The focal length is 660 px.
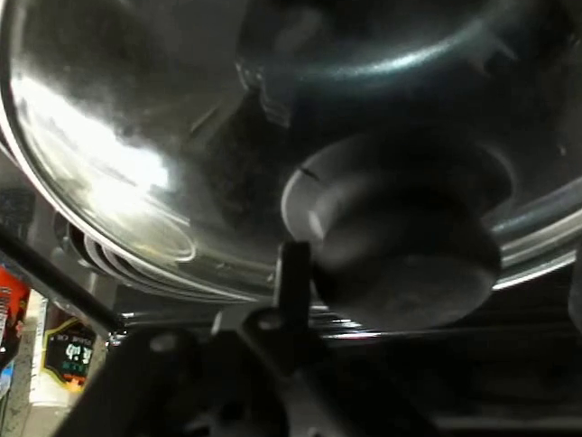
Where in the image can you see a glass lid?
(413, 21)

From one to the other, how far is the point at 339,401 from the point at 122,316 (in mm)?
549

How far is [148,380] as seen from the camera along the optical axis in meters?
0.10

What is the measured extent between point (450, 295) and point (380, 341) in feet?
1.47

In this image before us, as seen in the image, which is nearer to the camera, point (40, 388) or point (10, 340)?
point (10, 340)

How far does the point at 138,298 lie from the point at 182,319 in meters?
0.06

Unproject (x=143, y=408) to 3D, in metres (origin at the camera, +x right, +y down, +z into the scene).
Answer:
(-0.021, 0.028, 0.098)

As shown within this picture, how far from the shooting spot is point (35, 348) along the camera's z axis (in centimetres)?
66.7

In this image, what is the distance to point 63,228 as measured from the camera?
44.8 cm

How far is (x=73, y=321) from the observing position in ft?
2.24

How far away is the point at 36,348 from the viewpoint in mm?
667

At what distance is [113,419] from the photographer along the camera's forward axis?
0.313 ft

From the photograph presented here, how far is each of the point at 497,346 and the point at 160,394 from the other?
530 millimetres

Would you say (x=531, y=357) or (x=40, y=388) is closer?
(x=531, y=357)

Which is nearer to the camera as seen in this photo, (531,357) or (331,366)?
(331,366)

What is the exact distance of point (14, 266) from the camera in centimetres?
48.6

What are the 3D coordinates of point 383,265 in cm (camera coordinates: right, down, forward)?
(2.1, 1.1, 14.8)

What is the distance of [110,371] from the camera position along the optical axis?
107 millimetres
